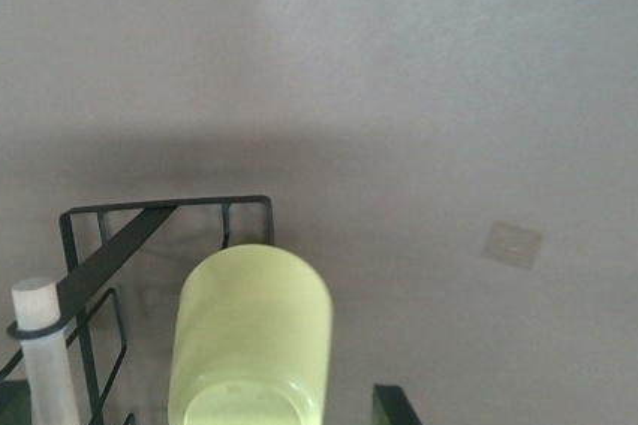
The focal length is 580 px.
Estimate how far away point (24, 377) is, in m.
0.39
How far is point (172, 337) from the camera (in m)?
0.38
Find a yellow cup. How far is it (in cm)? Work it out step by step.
Location: (252, 332)
Endpoints: (174, 356), (327, 372)
Span in pixels = sqrt((327 - 174)^2 + (372 - 356)^2) = 154 px
Real span ≈ 5.4 cm
Depth = focal length * real span / span in pixels = 580 * 5.4 / 154 = 20.3 cm
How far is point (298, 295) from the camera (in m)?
0.23
